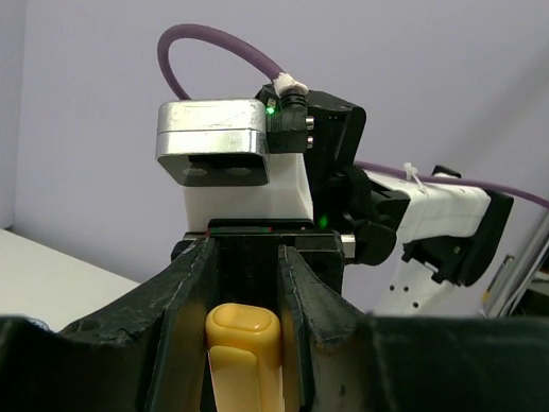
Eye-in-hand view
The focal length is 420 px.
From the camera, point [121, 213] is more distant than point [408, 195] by 53.9 cm.
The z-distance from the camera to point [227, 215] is 19.2 cm.
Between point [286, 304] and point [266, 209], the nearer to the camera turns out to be point [286, 304].
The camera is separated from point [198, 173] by 17.2 cm.
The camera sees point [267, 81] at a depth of 71.8 cm.
